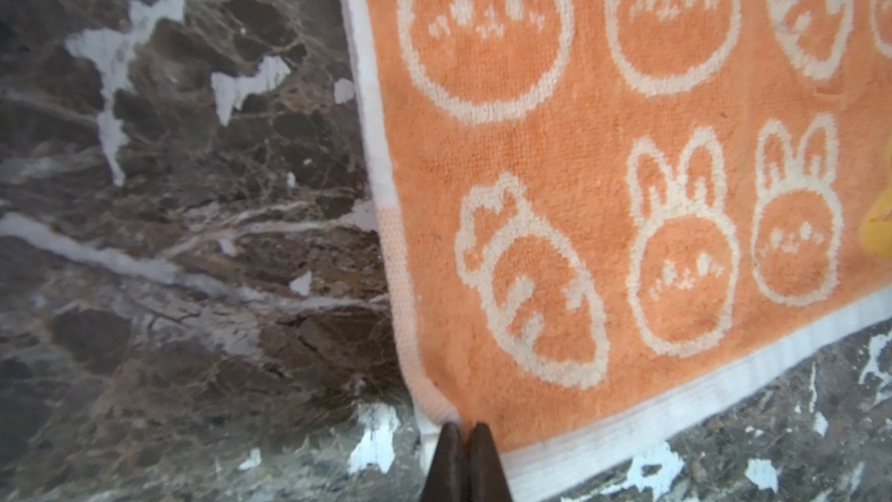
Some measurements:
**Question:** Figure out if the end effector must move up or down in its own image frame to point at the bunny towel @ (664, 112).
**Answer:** Move up in the image.

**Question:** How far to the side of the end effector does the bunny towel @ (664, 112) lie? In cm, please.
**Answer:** Roughly 6.6 cm to the right for the bunny towel @ (664, 112).

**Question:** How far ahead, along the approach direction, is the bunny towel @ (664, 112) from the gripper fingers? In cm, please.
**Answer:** 5.7 cm from the fingertips.

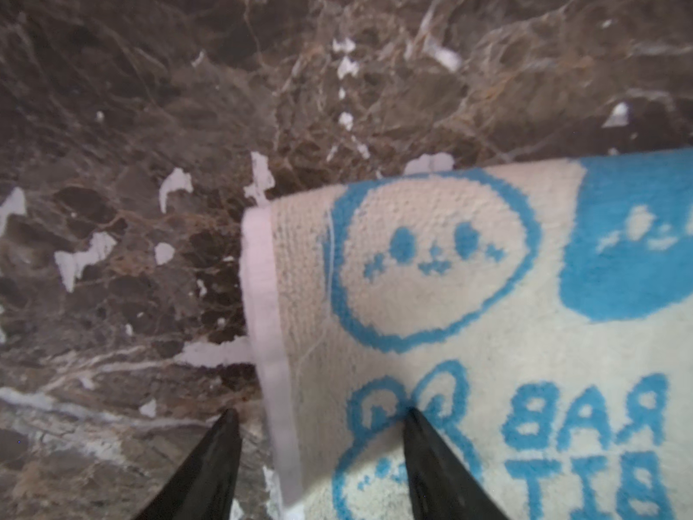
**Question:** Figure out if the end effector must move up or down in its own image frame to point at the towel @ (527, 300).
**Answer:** Move up in the image.

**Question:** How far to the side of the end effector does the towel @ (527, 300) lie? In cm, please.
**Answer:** Roughly 5.7 cm to the right for the towel @ (527, 300).

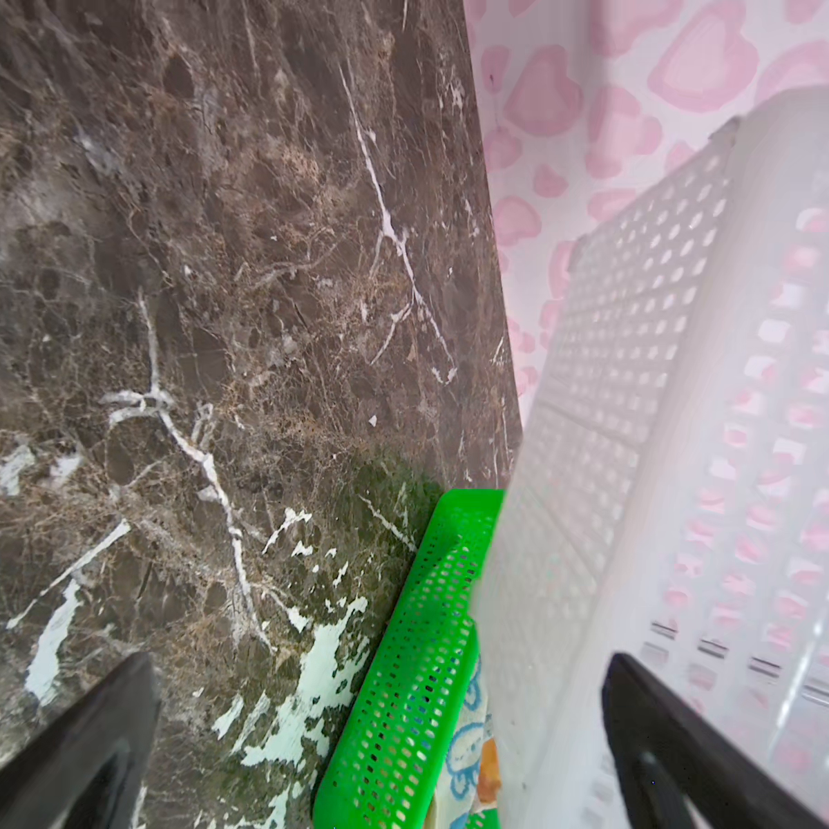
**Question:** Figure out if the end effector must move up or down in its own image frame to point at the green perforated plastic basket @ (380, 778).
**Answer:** Move down in the image.

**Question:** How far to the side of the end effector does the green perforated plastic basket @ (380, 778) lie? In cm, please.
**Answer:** Roughly 0.7 cm to the right for the green perforated plastic basket @ (380, 778).

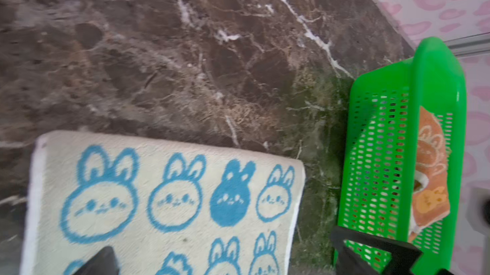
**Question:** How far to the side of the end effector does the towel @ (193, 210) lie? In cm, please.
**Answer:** Roughly 2.6 cm to the left for the towel @ (193, 210).

